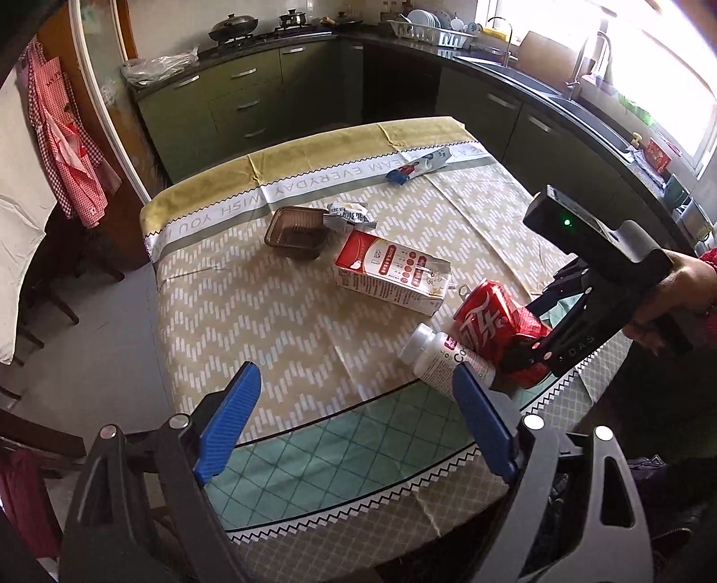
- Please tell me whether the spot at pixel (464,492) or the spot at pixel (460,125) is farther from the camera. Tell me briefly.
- The spot at pixel (460,125), I'd say.
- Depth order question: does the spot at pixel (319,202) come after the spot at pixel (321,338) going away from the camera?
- yes
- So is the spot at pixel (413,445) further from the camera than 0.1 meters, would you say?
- yes
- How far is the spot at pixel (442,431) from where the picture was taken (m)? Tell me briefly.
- It's 0.225 meters away.
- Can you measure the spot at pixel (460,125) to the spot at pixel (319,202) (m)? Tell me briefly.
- They're about 0.381 meters apart.
